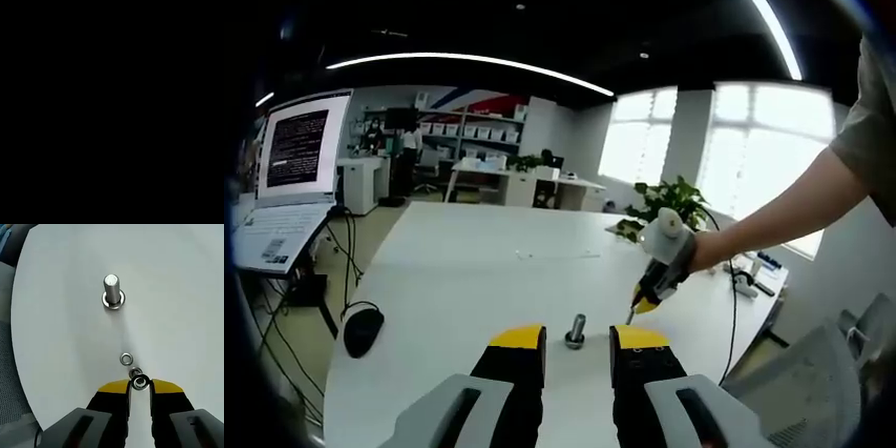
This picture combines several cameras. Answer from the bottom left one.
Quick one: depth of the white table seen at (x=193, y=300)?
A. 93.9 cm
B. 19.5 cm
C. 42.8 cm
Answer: B.
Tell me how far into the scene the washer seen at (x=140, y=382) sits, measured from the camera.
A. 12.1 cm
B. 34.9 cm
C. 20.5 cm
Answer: A.
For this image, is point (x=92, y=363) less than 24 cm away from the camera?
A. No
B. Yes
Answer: B.
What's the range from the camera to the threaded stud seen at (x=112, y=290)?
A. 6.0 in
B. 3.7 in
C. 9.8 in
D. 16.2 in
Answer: A.
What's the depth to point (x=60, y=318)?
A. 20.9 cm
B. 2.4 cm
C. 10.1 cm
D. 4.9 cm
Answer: A.
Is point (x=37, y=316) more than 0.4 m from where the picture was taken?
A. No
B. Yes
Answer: A.
